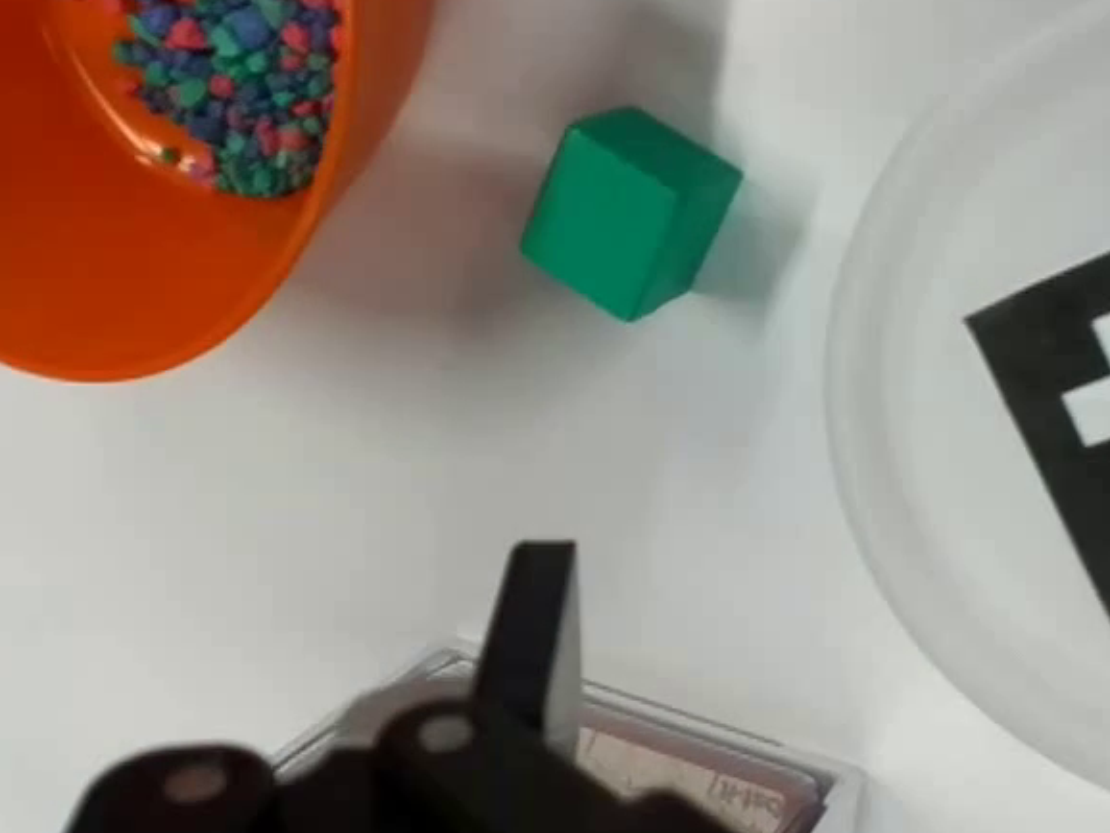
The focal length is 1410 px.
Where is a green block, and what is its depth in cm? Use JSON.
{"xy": [632, 200], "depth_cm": 27.1}
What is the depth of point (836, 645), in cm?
31.6
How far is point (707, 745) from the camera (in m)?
0.33
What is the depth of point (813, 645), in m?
0.32
